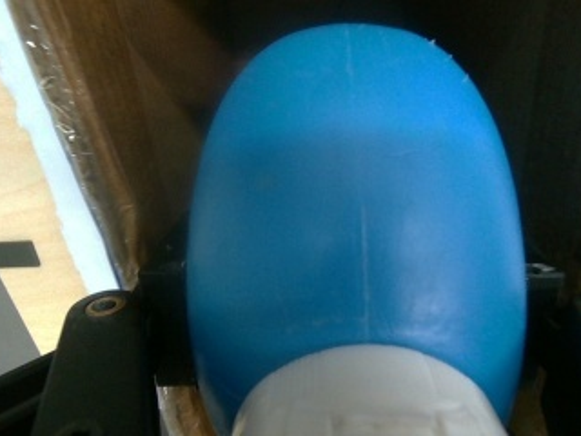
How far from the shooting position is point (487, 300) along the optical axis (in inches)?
2.57

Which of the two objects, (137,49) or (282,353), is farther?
(137,49)

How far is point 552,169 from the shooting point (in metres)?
0.078

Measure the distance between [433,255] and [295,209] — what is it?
0.023 metres

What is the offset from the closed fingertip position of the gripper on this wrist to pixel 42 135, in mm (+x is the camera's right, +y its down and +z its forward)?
(-159, -56, 121)

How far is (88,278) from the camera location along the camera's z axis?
0.899 ft

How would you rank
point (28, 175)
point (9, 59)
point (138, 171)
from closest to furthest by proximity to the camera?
point (138, 171), point (9, 59), point (28, 175)

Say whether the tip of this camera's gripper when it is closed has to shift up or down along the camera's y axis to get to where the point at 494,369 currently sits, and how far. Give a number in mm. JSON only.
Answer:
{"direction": "down", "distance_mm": 19}

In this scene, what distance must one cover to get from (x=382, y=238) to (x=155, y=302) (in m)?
0.045

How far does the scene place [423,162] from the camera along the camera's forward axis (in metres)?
0.066

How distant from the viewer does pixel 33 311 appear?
306mm

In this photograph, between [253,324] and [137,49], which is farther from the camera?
[137,49]

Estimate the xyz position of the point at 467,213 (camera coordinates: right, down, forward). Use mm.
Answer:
(30, -1, 66)

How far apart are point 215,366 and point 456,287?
0.140 feet

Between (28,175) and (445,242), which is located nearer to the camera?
(445,242)

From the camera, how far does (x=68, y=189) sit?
0.811 feet

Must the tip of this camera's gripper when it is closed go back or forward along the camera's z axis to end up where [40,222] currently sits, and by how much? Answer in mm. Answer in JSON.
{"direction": "forward", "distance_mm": 161}

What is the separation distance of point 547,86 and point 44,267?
0.319 m

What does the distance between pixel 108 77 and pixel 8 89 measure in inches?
8.60

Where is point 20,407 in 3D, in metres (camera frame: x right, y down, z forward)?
(-0.045, 0.032, 0.066)

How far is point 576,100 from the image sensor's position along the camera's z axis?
7.5 cm

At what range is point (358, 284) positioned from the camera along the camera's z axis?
0.062 metres

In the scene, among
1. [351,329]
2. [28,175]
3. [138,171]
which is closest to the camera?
[351,329]

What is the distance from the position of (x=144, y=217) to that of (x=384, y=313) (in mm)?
45

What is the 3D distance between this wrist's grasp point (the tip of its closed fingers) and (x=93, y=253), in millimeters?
210

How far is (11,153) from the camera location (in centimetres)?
25.4

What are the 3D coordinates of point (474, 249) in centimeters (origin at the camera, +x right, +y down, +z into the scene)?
(3.1, 0.5, 6.6)
